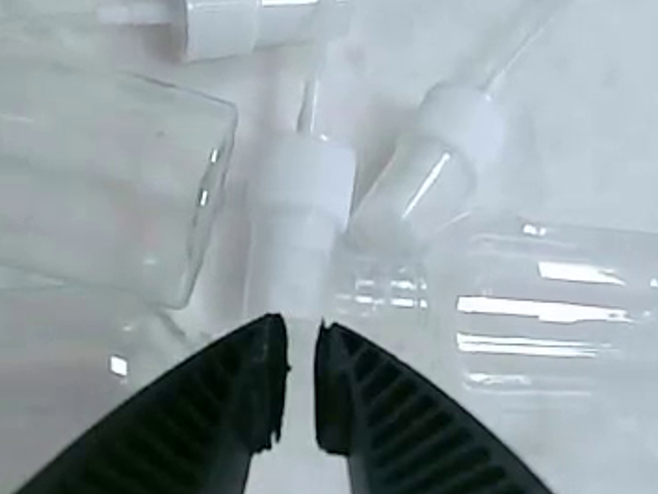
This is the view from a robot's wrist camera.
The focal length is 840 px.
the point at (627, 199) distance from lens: 22.7 cm
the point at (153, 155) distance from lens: 19.7 cm
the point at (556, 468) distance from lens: 19.1 cm
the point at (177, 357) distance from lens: 18.1 cm
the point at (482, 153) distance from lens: 20.5 cm
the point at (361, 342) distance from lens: 13.8 cm
